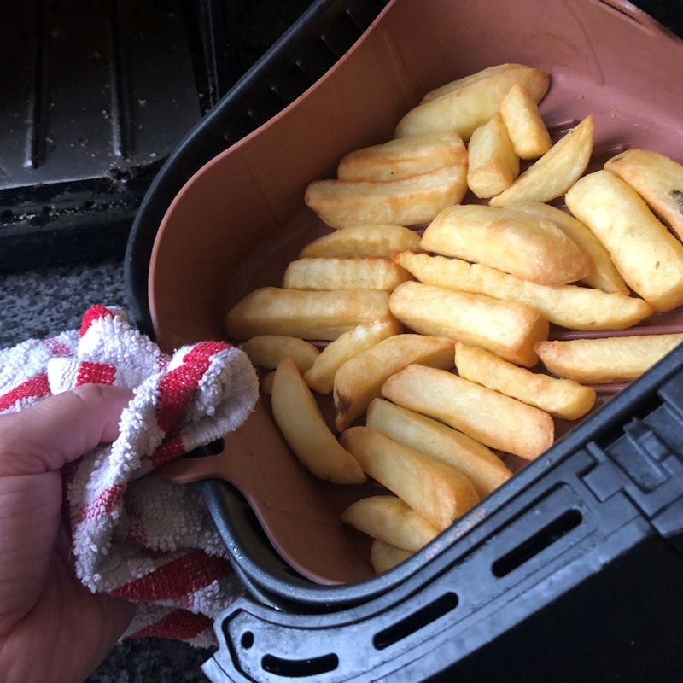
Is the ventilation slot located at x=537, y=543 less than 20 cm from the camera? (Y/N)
N
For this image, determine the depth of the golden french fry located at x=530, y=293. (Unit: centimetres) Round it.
44 cm
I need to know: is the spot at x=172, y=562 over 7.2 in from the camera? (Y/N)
Y
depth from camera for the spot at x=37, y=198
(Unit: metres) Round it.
0.55 m
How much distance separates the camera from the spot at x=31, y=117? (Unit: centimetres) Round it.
58 cm
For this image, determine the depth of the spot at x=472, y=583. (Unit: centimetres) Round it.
31 cm
